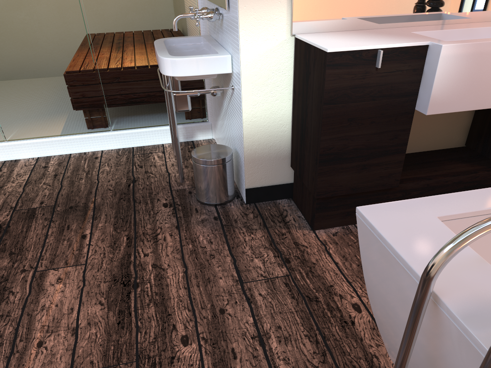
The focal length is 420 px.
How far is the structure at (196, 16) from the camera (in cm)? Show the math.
Edges: (172, 23), (222, 13)
True span: about 25.4 cm
Apparent span = sqrt((222 - 172)^2 + (23 - 13)^2) = 51 px
Depth = focal length * true span / apparent span = 420 * 25.4 / 51 = 209.2 cm
